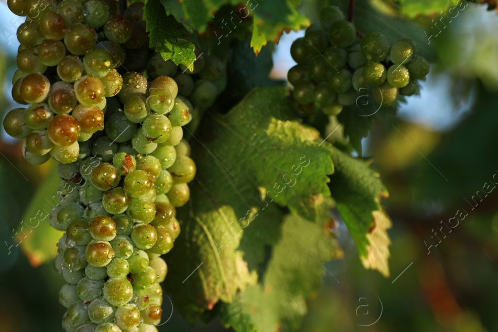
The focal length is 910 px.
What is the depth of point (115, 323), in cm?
34.9
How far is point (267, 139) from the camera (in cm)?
39.2
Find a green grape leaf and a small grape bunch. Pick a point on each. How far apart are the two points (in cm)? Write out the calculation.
Green grape leaf: at (242, 196), depth ≈ 40.0 cm
Small grape bunch: at (104, 175), depth ≈ 35.2 cm
Offset across the image ≈ 5.3 cm
Depth offset = 40.0 - 35.2 = 4.8 cm
Distance = √(offset across the image² + depth offset²) = √(5.3² + 4.8²) = 7.2 cm
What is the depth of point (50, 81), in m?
0.36
